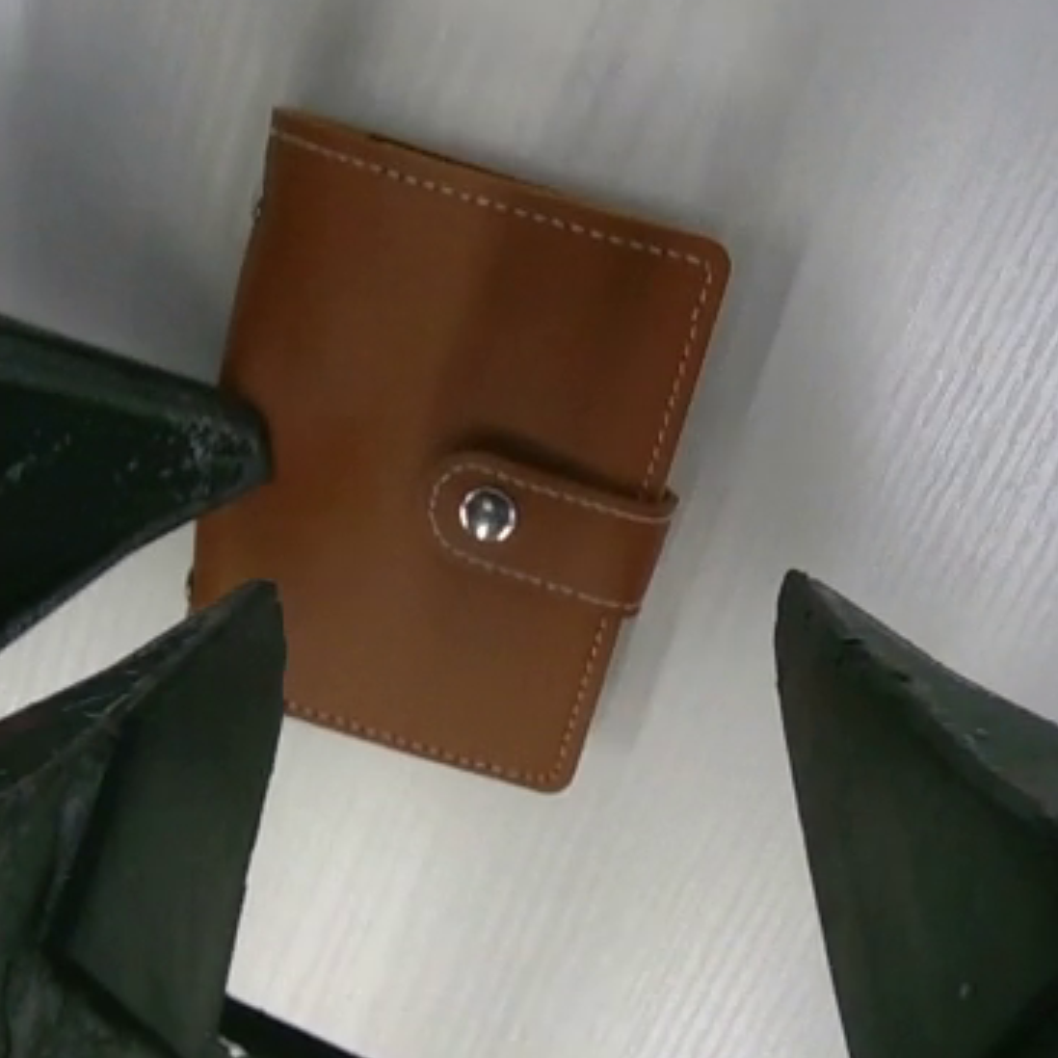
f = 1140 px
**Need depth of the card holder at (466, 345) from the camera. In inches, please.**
7.2 in

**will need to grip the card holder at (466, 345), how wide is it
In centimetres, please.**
7.2 cm

